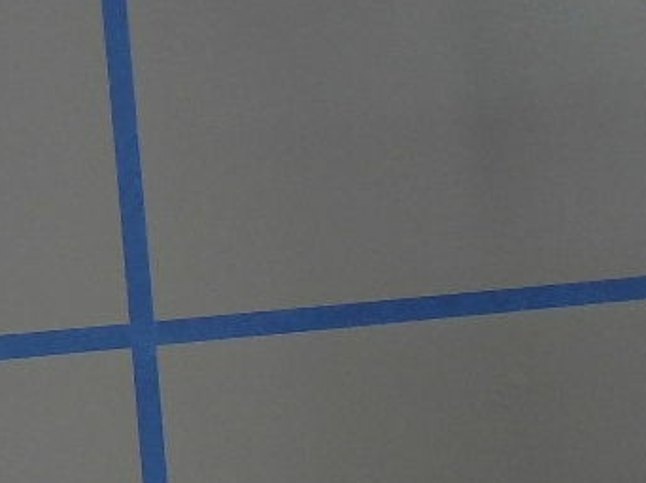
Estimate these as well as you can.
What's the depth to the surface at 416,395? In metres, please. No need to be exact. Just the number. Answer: 0.36
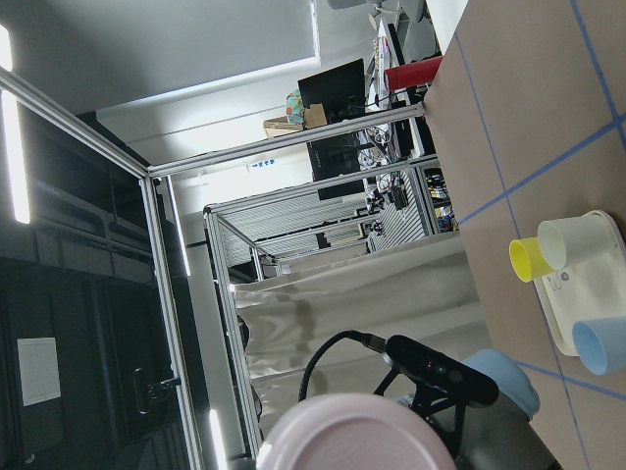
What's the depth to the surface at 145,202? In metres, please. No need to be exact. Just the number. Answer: 1.41
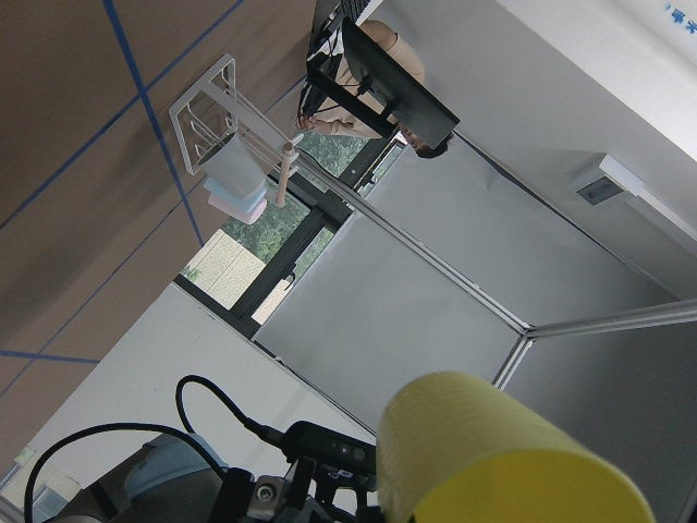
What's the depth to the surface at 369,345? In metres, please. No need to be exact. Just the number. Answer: 2.74
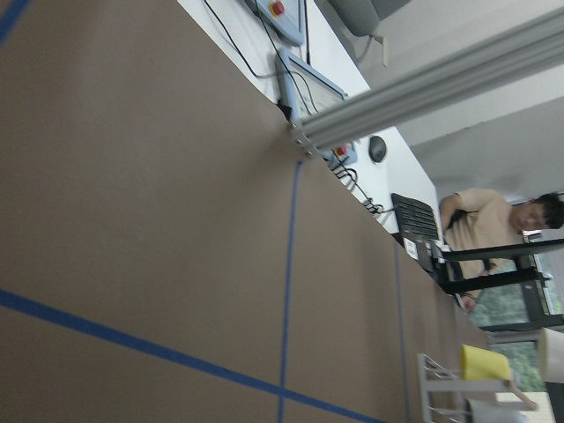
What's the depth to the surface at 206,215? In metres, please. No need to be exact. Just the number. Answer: 0.46
